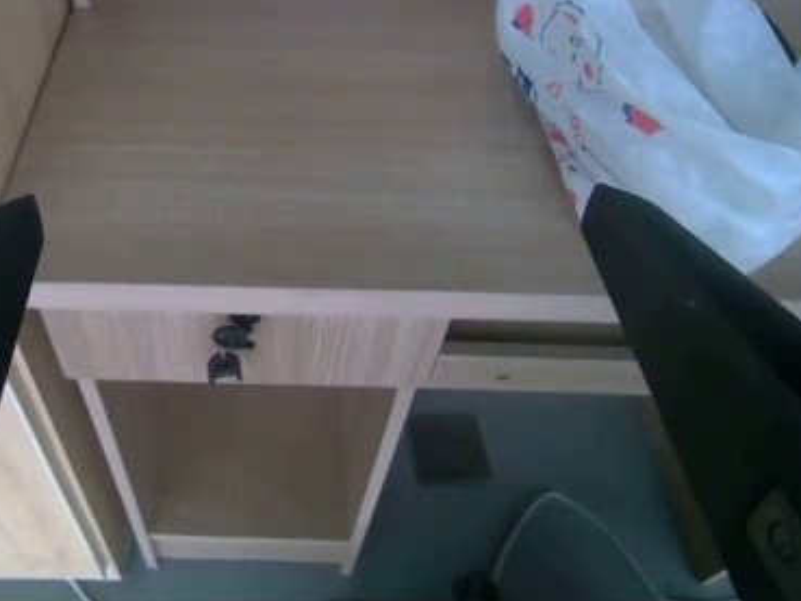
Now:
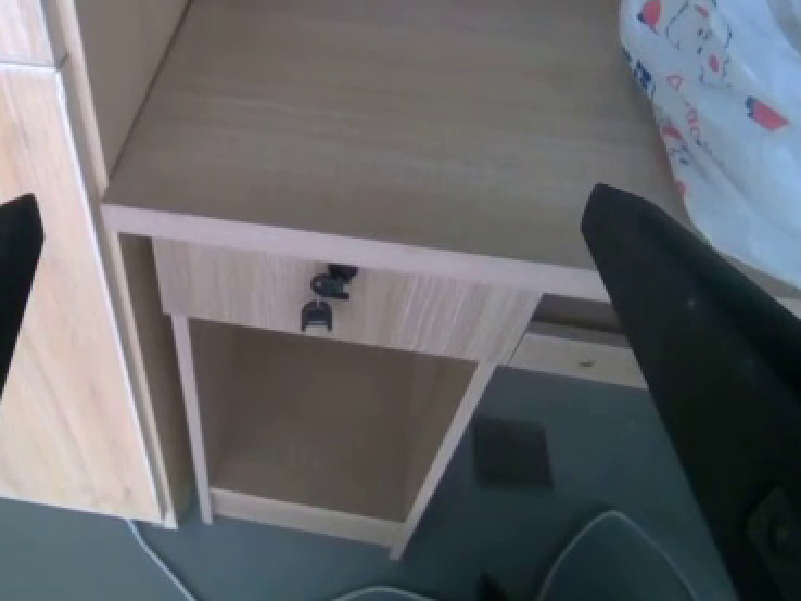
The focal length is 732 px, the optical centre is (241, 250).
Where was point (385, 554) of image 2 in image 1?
[336, 570]
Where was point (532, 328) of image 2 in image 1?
[446, 351]
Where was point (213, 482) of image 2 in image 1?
[152, 529]
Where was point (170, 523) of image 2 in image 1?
[112, 575]
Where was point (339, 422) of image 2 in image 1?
[274, 445]
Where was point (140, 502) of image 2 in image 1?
[75, 561]
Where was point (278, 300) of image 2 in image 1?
[183, 355]
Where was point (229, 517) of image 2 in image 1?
[174, 558]
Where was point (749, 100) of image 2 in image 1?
[626, 107]
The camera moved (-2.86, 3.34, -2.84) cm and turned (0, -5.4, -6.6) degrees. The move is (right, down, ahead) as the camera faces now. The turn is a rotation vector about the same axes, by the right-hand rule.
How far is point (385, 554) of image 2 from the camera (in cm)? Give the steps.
Same point in image 1: (336, 570)
Lens distortion: small
Corrected for the turn = (336, 570) rotated by (0, 5.4, 6.6) degrees = (369, 588)
Shift in y = 588 - 554 = 34 px
Pixels from centre = 588 - 250 = 338 px
Depth = (focal length · move down - pixels from centre · move ahead) / shift = (732 · 3.34 - 338 · (-2.84)) / 34 = (2444.88 - (-959.92)) / 34 = 3404.8 / 34 = 100.1 cm
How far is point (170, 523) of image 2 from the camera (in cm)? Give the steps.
Same point in image 1: (112, 575)
Lens distortion: small
Corrected for the turn = (112, 575) rotated by (0, 5.4, 6.6) degrees = (146, 558)
Shift in y = 558 - 523 = 35 px
Pixels from centre = 558 - 250 = 308 px
Depth = (focal length · move down - pixels from centre · move ahead) / shift = (732 · 3.34 - 308 · (-2.84)) / 35 = (2444.88 - (-874.72)) / 35 = 3319.6 / 35 = 94.8 cm
